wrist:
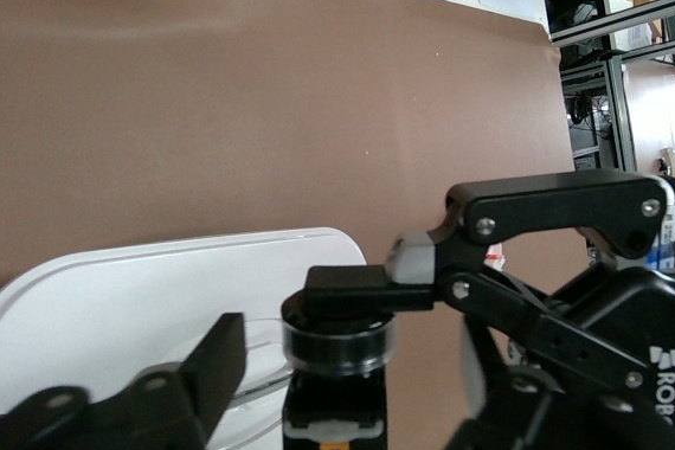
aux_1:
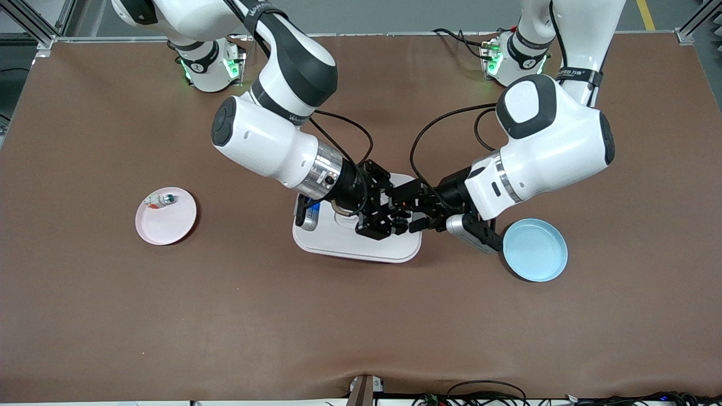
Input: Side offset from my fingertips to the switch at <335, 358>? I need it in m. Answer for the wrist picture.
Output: Maybe 0.003 metres left.
